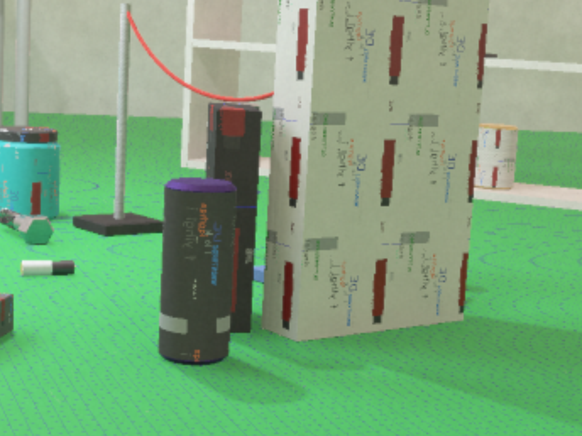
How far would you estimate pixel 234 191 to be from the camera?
2.795 ft

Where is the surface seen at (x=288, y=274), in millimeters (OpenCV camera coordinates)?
(-2, 46, 946)

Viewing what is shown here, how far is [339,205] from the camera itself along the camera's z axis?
0.94 meters

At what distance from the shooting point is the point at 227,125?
93.3cm

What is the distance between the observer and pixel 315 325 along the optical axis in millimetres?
949

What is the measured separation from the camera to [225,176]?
0.94m

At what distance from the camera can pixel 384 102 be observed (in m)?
0.96

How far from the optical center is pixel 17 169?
143.7 centimetres

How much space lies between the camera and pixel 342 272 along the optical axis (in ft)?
3.14

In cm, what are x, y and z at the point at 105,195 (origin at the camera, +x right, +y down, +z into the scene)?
(-27.5, -3.4, 174.5)

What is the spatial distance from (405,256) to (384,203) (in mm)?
54

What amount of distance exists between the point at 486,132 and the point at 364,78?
3.546 ft

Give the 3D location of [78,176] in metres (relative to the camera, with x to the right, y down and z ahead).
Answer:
(-0.353, -0.069, 1.951)

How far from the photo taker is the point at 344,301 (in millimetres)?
963

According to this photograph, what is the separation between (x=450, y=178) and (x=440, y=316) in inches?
4.92
